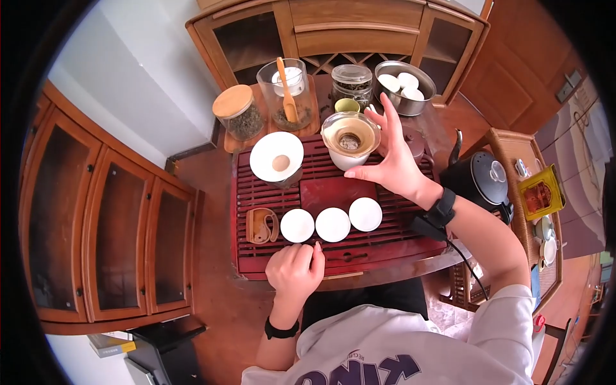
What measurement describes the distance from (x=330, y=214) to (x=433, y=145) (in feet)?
1.160

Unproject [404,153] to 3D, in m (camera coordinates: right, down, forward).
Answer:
(0.122, -0.076, 0.251)

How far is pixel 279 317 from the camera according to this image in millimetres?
311

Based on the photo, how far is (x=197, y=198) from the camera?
3.590ft

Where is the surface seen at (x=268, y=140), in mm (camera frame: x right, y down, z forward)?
(-75, -105, 290)

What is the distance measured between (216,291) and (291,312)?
100.5 cm

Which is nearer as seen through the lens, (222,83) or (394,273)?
(394,273)

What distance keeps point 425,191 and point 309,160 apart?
227 millimetres

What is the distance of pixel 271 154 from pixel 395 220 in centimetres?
24.8

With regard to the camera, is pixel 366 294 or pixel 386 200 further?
pixel 366 294

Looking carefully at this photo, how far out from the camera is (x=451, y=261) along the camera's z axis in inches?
14.21

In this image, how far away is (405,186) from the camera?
10.17 inches

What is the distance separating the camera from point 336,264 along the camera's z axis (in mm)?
335

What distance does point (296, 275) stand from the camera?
27.9 centimetres

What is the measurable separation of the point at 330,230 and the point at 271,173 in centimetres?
12.4

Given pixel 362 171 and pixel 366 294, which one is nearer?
pixel 362 171

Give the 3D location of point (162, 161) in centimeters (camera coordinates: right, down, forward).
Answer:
(-116.4, -34.3, 111.4)

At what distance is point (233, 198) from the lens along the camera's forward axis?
1.226 feet

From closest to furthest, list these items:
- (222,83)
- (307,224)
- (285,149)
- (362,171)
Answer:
(362,171)
(285,149)
(307,224)
(222,83)

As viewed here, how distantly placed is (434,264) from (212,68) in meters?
1.125

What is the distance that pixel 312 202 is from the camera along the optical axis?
362mm

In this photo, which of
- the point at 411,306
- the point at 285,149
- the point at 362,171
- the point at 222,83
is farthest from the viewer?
the point at 222,83

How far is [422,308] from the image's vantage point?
43.9cm
